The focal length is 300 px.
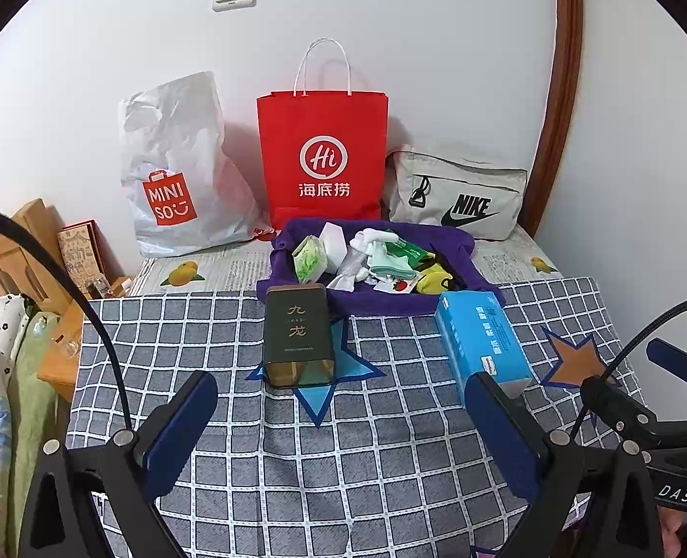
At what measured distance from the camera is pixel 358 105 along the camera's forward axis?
45.0 centimetres

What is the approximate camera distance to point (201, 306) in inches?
16.21

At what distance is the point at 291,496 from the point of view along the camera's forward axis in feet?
0.773

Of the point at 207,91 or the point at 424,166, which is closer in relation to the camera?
the point at 207,91

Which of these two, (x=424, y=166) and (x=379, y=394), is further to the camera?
(x=424, y=166)

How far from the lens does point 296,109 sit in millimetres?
446

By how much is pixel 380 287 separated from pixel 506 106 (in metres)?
0.589

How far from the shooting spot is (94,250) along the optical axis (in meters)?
0.632

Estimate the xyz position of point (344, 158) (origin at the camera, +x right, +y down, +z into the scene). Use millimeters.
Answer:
(3, -217, 508)

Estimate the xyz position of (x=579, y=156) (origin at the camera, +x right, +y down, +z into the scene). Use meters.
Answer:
(0.616, -0.328, 0.550)

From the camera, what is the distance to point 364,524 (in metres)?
0.222

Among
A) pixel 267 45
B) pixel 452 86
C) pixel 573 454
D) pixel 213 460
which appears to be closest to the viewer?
pixel 573 454

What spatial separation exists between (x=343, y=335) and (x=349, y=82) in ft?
1.520

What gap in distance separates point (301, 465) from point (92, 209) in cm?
83.0

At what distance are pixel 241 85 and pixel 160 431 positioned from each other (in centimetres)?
64.9

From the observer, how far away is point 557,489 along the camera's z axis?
0.145 ft

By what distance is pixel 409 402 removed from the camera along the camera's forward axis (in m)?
0.330

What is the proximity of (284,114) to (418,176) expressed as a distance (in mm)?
282

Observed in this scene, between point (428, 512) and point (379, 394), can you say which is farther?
point (379, 394)

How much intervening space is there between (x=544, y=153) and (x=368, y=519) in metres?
0.899

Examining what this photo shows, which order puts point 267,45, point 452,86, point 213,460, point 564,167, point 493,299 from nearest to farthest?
point 213,460
point 493,299
point 267,45
point 452,86
point 564,167

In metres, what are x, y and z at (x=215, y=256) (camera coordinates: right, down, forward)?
(-0.241, -0.043, 0.529)

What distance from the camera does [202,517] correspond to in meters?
0.209
